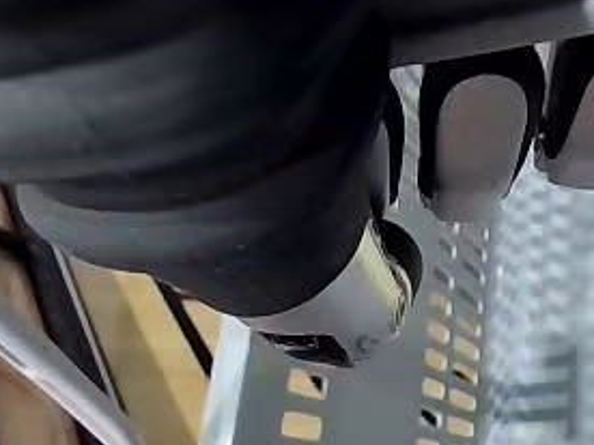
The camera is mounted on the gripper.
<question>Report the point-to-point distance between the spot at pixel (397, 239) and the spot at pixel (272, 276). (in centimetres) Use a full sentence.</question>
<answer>The spot at pixel (397, 239) and the spot at pixel (272, 276) sit about 4.3 centimetres from each other.</answer>
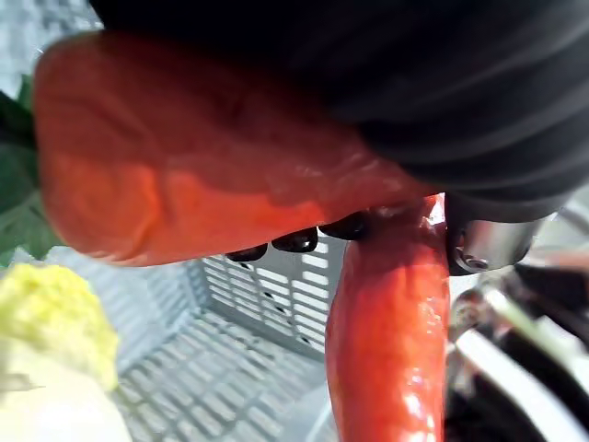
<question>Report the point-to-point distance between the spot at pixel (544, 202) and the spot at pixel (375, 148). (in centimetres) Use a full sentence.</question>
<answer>The spot at pixel (544, 202) and the spot at pixel (375, 148) sit about 4.0 centimetres from each other.</answer>
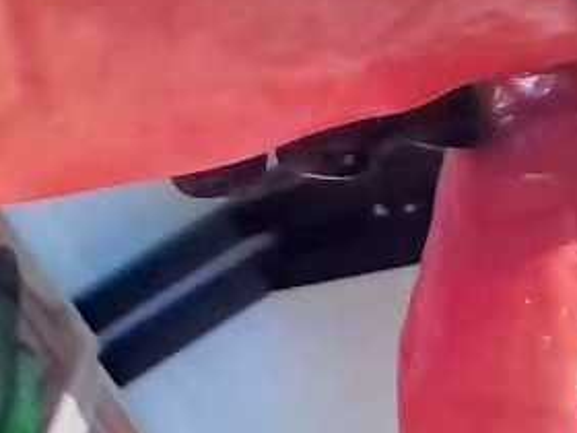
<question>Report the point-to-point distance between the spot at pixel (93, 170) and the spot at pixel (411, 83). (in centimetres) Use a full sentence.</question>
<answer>The spot at pixel (93, 170) and the spot at pixel (411, 83) sit about 5.5 centimetres from each other.</answer>
